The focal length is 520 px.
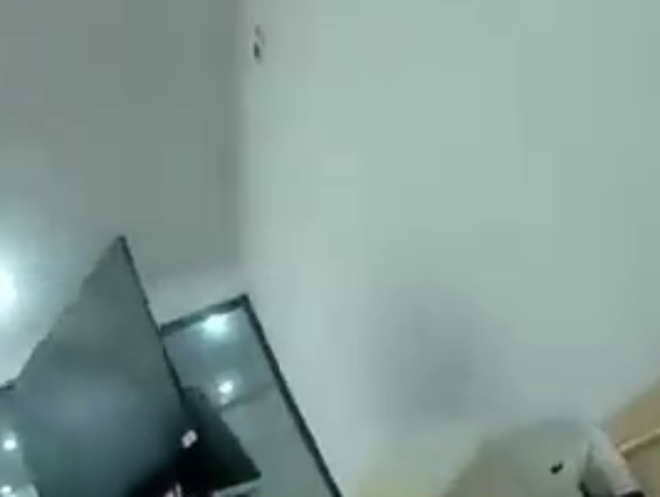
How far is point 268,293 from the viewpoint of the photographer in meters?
2.496

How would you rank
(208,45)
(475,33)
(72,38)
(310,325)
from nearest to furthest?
(475,33)
(72,38)
(208,45)
(310,325)

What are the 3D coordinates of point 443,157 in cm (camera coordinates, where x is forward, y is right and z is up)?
(86.9, 18.9, 15.8)

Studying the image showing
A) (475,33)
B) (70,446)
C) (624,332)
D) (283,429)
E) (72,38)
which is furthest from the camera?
(283,429)

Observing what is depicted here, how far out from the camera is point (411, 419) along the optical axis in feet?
4.384

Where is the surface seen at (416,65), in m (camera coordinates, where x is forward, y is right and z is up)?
(0.866, 0.139, 0.321)

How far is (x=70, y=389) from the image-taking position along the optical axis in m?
0.879

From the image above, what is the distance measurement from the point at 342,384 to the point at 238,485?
1.997 feet

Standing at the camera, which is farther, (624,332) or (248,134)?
(248,134)

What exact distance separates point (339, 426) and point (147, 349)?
1454 mm

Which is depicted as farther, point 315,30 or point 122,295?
point 315,30

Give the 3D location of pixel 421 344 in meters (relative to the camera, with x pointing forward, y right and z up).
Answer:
(1.157, 0.205, -0.218)

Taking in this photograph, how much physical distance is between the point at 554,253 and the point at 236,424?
2.400 metres

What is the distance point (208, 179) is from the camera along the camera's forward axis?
2.290 meters

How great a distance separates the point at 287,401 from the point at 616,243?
243.1 centimetres

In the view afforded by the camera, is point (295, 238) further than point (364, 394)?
Yes

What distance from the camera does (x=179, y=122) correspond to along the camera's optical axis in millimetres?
1963

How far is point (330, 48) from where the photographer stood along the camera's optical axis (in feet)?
3.827

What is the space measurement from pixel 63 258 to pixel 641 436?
2.382 m

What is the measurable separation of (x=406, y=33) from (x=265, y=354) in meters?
2.309

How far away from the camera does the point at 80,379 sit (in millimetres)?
861

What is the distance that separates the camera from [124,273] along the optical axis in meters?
0.800

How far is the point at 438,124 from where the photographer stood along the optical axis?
2.819 ft
